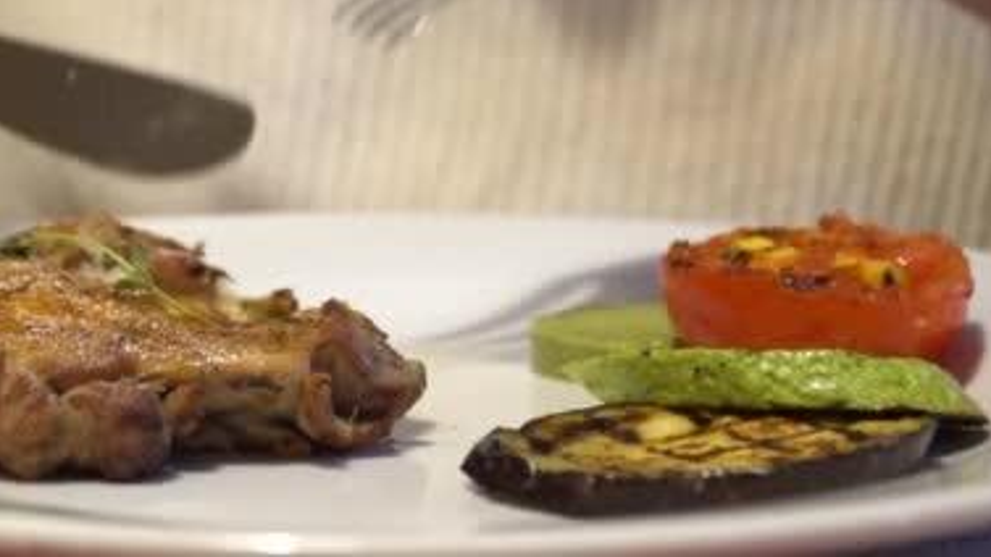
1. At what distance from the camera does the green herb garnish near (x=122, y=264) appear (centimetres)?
61.2 centimetres.
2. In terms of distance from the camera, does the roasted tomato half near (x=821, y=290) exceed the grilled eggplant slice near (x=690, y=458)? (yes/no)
Yes.
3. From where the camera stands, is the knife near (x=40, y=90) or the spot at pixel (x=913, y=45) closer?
The knife near (x=40, y=90).
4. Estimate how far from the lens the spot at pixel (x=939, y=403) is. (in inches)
21.3 inches.
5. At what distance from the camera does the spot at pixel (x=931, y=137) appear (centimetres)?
95.1 centimetres.
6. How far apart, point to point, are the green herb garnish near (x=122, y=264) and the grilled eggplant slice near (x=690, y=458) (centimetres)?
15.5 centimetres.
